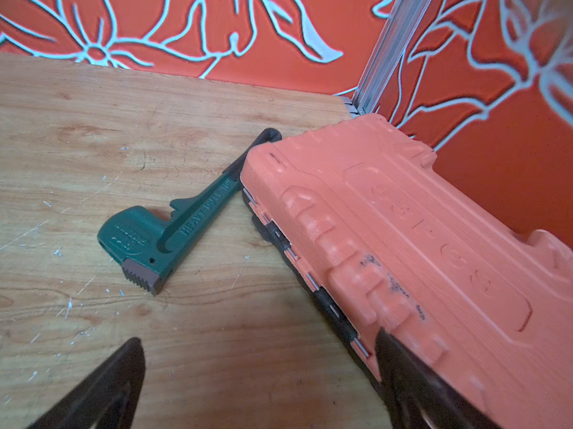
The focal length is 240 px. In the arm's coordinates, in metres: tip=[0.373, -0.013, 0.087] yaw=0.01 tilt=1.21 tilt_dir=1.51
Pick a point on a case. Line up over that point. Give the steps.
Case: at (427, 244)
Where the gripper would land: (240, 384)
Error right in the picture ~ 0.126 m
Error up in the picture ~ 0.075 m
Picture right, in the arm's axes = (cos(yaw), sin(yaw)) = (cos(0.01), sin(0.01)) = (1.000, 0.010)
Picture up, in the arm's axes = (-sin(yaw), cos(yaw)) = (-0.010, 1.000)
Move = error right * picture right + error up * picture up = 0.126 * (1.000, 0.010) + 0.075 * (-0.010, 1.000) = (0.125, 0.076) m
Goal = tip + move = (0.373, -0.013) + (0.125, 0.076) = (0.498, 0.063) m
Length of the move = sqrt(0.125**2 + 0.076**2) = 0.146 m
Lined up to begin with (within 0.02 m)? 0.146 >= 0.02, so no
